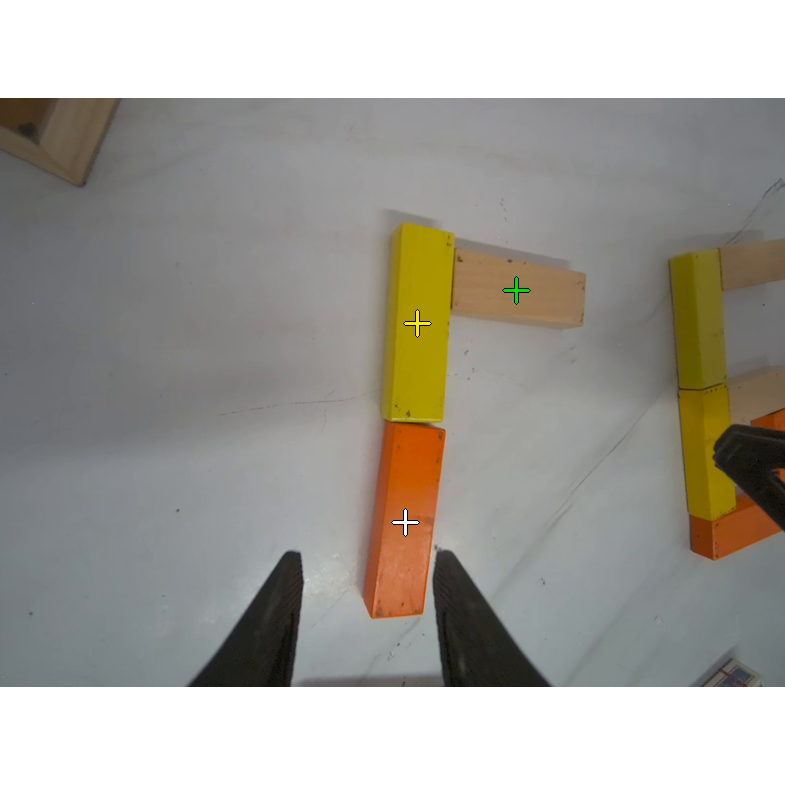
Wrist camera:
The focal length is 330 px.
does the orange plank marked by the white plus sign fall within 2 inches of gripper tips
no
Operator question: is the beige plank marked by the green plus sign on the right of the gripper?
yes
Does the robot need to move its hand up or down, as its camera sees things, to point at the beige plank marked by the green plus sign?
up
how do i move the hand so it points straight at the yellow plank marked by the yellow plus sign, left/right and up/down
right by 0.9 inches, then up by 1.6 inches
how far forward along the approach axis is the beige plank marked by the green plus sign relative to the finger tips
around 4.6 inches
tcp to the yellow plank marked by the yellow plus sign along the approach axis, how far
around 3.6 inches
